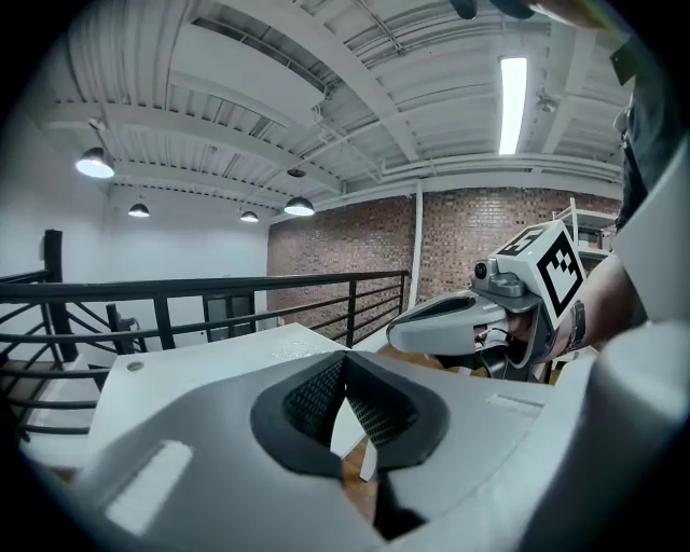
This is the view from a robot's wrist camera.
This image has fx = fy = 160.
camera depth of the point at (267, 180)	3.74m
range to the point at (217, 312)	5.21m
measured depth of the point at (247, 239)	5.71m
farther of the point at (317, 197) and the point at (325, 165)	the point at (317, 197)
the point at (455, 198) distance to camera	2.31m
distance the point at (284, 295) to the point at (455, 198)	5.67m
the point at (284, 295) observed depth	5.65m
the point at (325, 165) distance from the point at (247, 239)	4.41m
